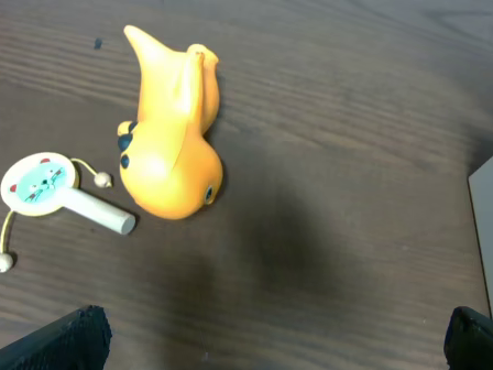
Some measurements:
Report the depth value at the yellow duck toy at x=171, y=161.
[A] 21.8cm [B] 30.8cm
A
Must the jaws be moved left so they line up with the yellow duck toy?
[A] No [B] Yes
B
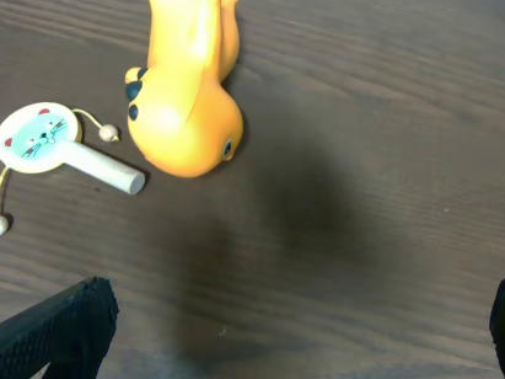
Report the depth value at the yellow duck toy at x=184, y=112.
[A] 12.9cm [B] 7.7cm [C] 21.7cm [D] 36.3cm
C
Must the jaws be moved left so they line up with the yellow duck toy?
[A] No [B] Yes
B
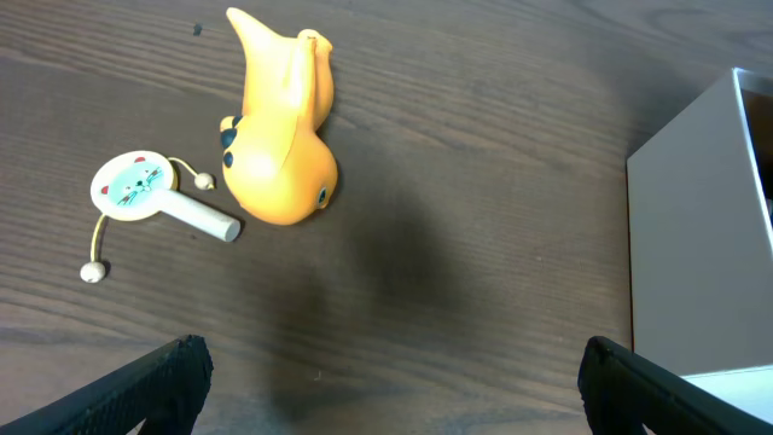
Report the depth value at the yellow duck toy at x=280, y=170.
[A] 21.4cm [B] 39.9cm
A
Must the jaws be moved left so they line up with the small round rattle?
[A] No [B] Yes
B
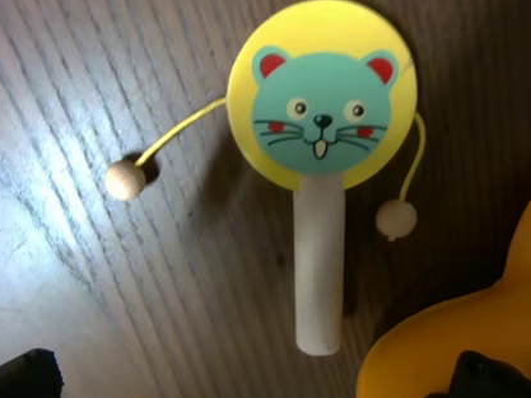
Report the depth value at the small round rattle.
[A] 20.5cm [B] 11.1cm
B
Must the jaws be moved left so they line up with the small round rattle?
[A] Yes [B] No
B
